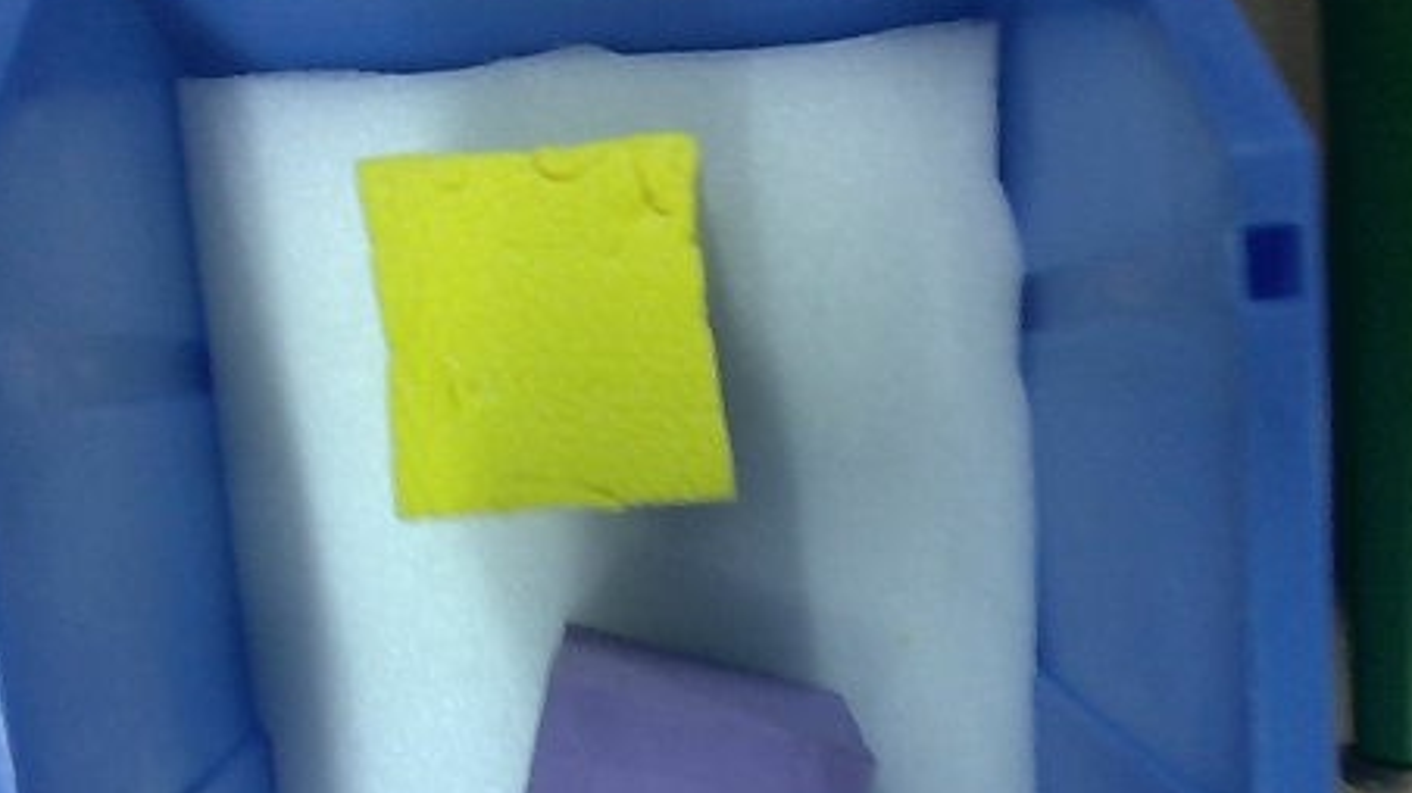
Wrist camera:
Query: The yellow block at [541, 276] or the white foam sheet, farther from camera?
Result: the white foam sheet
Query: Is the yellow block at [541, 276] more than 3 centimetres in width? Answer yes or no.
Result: yes
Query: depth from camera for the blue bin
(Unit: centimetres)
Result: roughly 23.2 centimetres
